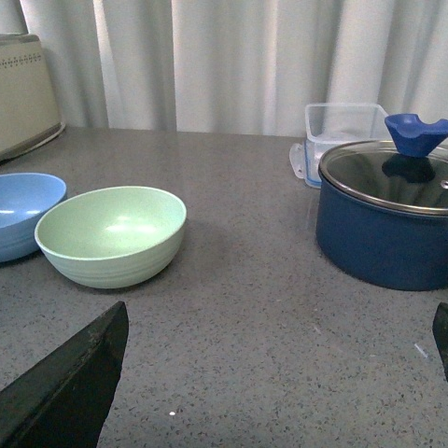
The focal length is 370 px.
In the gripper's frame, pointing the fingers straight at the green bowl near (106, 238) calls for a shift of 15.7cm to the left and 14.2cm down.
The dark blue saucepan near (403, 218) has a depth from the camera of 30.7cm.
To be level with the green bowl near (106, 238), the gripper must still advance 26.8cm.
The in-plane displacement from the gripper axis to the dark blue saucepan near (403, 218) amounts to 12.5cm to the right and 7.7cm down.
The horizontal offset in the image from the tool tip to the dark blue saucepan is 12.5cm to the right.
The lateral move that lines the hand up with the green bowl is 15.7cm to the left.
